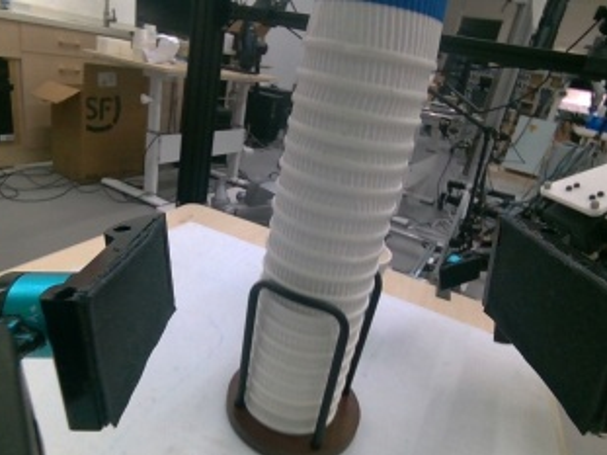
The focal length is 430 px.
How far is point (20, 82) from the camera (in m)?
2.32
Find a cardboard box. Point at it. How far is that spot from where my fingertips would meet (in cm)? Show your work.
Where the fingertips would meet: at (326, 261), depth ≈ 11.4 cm
Cardboard box: at (100, 112), depth ≈ 231.3 cm
Ahead = object depth − fingertip depth = 231.3 − 11.4 = 219.9 cm
Right of the fingertips ≈ -105.3 cm
Down from the fingertips ≈ -67.3 cm
Distance = √(ahead² + right² + down²) = √(219.9² + (-105.3)² + (-67.3)²) = 252.9 cm
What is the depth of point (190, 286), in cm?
48.9
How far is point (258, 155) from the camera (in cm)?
373.9
